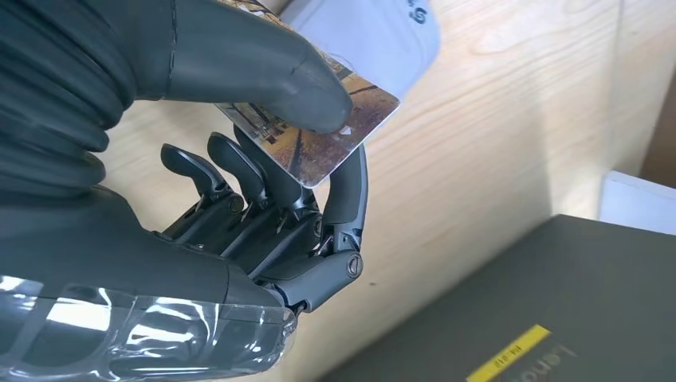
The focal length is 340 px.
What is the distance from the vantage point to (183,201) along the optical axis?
0.728ft

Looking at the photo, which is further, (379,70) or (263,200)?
(379,70)

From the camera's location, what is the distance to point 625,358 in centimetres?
21.0

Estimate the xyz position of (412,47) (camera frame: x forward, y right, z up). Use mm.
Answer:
(222, 49, 96)

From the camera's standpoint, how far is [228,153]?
0.153 meters

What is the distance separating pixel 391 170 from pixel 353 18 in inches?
4.66

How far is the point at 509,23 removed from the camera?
0.881ft

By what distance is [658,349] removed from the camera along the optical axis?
8.10 inches

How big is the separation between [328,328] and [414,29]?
25.4 cm

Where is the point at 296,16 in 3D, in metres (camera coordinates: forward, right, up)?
(0.190, -0.023, 0.100)

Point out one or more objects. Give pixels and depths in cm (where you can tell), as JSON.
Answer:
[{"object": "laptop", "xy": [519, 319]}, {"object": "ID card", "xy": [327, 153]}, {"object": "card reader", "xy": [375, 33], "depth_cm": 20.8}]

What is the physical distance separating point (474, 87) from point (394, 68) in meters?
0.095

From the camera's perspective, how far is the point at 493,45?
10.62 inches

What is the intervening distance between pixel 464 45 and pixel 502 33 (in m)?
0.038

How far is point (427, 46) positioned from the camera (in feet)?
0.744

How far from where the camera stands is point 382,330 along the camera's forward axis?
34.4 cm
